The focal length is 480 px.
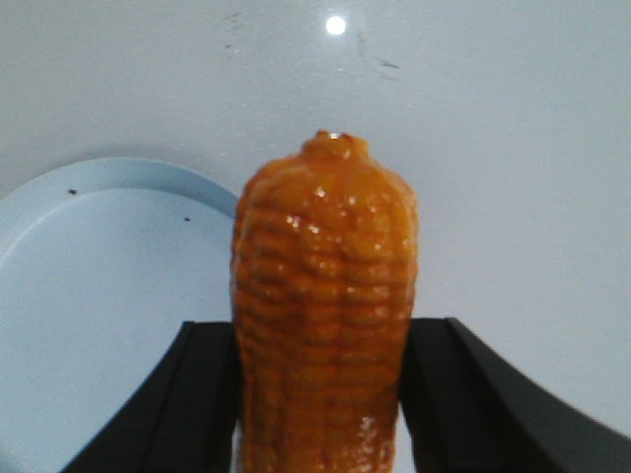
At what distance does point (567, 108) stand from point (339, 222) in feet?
0.794

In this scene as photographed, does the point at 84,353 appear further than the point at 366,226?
Yes

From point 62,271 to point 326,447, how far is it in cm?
20.4

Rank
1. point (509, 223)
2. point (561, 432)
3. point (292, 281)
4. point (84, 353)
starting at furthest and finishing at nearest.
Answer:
point (509, 223)
point (84, 353)
point (292, 281)
point (561, 432)

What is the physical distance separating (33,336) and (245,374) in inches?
7.72

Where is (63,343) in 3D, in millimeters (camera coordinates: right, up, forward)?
(-126, -60, 249)

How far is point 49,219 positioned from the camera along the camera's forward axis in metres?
0.254

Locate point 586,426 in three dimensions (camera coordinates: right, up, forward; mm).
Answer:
(40, -30, 72)

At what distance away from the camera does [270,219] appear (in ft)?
0.312

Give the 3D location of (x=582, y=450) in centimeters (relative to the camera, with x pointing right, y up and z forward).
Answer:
(3.7, -3.1, 6.7)

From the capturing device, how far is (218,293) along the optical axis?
10.09 inches

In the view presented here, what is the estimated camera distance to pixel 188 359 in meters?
0.095

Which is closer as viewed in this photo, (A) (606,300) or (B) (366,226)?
(B) (366,226)

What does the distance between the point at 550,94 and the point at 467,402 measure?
24.6 centimetres

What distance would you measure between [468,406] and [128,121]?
0.777ft

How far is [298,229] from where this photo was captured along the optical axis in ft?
0.304

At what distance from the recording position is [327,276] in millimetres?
92

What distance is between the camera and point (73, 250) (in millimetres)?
254

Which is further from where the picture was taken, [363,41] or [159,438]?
[363,41]

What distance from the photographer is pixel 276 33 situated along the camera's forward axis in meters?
0.275

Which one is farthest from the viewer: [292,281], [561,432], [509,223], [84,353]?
[509,223]

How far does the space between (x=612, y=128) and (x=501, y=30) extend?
8.5cm

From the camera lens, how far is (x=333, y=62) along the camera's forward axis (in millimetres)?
274
